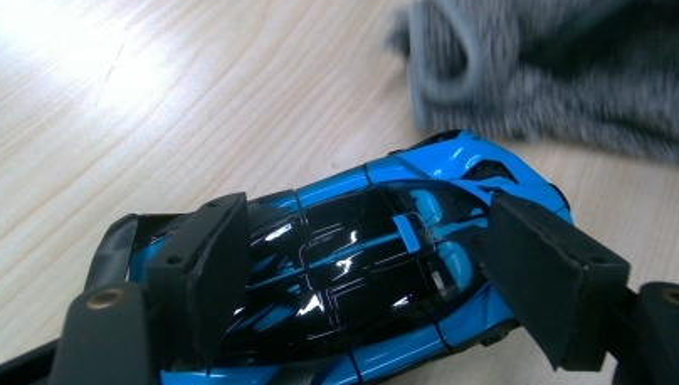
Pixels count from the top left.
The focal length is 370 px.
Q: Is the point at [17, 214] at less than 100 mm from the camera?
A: No.
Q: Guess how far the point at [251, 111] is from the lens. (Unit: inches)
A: The point at [251, 111] sits about 6.5 in away.
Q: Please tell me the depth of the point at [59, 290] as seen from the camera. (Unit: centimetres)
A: 12.9 cm, roughly.
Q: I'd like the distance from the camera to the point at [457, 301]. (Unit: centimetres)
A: Its depth is about 8.9 cm.
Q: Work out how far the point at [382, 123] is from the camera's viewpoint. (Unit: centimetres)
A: The camera is 16.2 cm from the point at [382, 123].
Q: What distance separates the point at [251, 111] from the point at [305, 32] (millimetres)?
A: About 57 mm.
